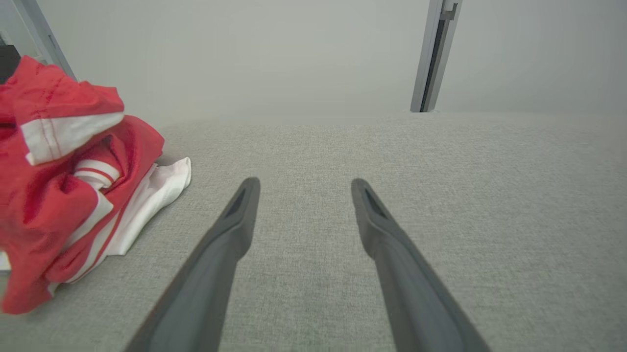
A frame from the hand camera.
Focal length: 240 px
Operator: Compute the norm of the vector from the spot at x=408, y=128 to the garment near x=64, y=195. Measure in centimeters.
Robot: 35.7 cm
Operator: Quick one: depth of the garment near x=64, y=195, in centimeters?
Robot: 15.8 cm
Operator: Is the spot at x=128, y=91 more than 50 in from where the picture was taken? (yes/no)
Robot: no
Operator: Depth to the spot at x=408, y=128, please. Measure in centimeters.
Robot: 33.1 cm
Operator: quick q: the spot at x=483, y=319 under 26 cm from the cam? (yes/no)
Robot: yes
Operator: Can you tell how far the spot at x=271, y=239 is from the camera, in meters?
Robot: 0.194 m
